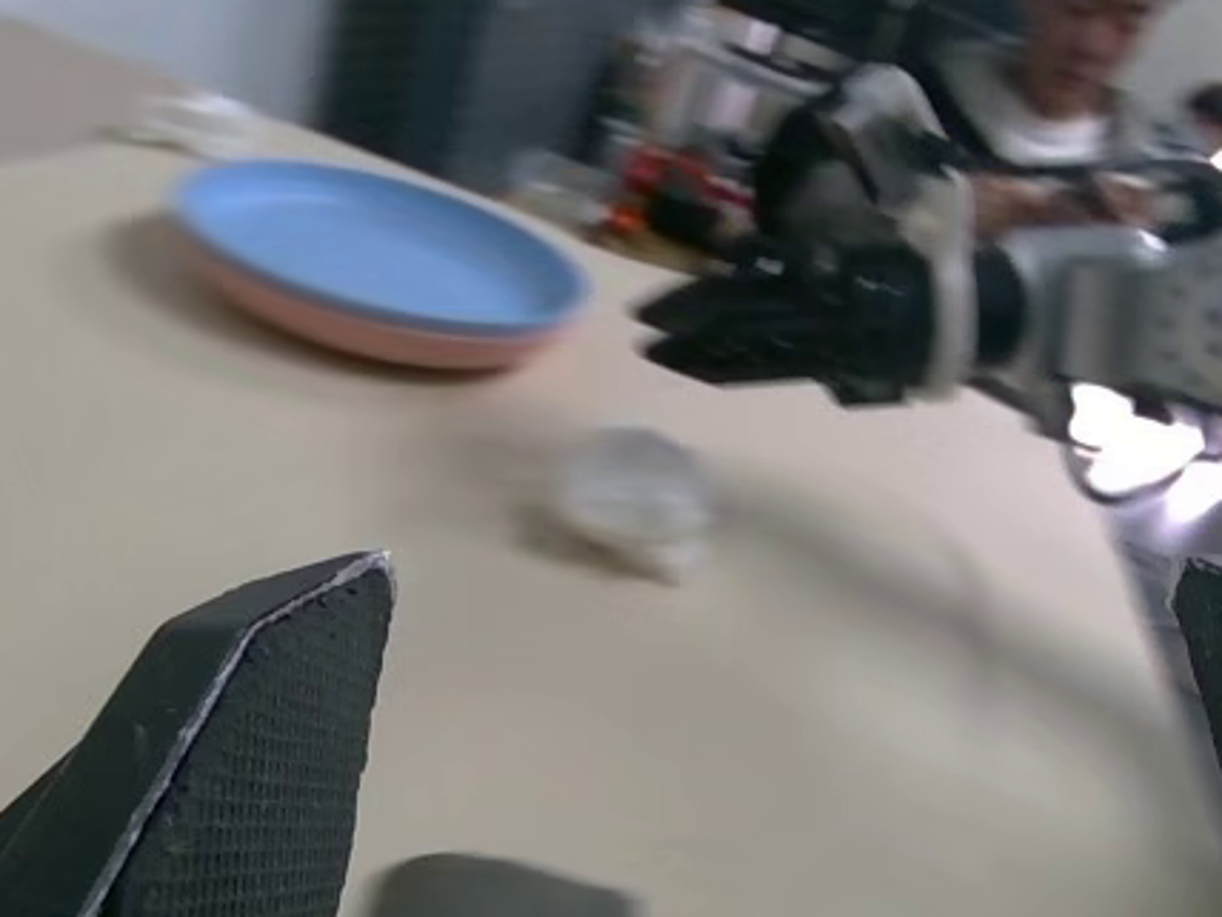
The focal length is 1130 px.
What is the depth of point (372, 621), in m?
0.099
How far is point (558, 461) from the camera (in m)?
0.457
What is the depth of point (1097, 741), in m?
0.407
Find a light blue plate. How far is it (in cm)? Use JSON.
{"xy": [378, 247], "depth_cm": 57.9}
